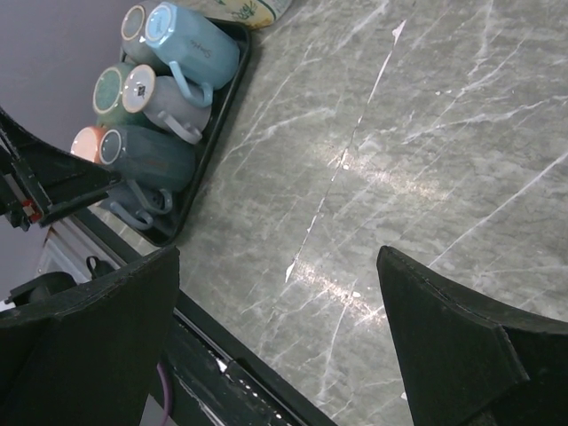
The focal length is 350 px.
Suppose the image is mirrored across its horizontal midline. Is the handle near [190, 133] then left or right of centre?
Left.
To keep a napkin apart from the black tray near [169, 225], which side of the photo, left or right, should it be placed on?
Right.
